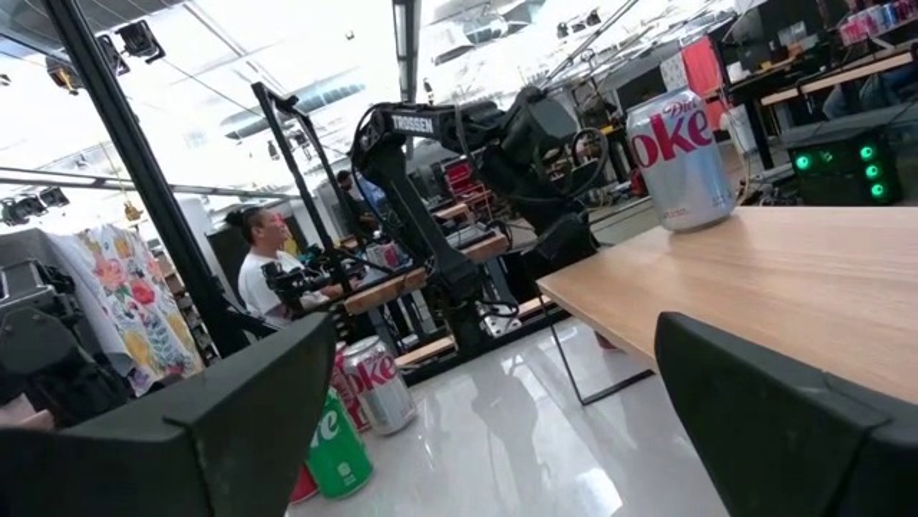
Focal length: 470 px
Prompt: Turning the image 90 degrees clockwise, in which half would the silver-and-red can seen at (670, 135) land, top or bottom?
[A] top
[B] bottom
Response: B

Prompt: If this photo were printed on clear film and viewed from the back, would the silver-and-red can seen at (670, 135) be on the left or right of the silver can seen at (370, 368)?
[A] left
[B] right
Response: A

